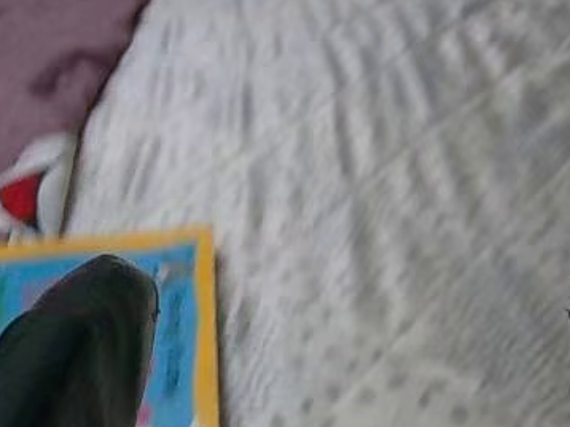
How much distance separates the camera from the spot at <223, 54>? [cm] Leave out the unit.
62.0
Which is closer to where the photo was taken from, the spot at <349, 31> or the spot at <550, 336>?
spot at <550, 336>
Please compare the spot at <31, 392> and the spot at <207, 86> and say which is nearer to the camera.
spot at <31, 392>
Is the spot at <535, 379> or the spot at <432, 199> the nearer one?
spot at <535, 379>
What distance is there between the spot at <550, 336> and the spot at <31, 392>? [cm] Leave out the unit.
29.3
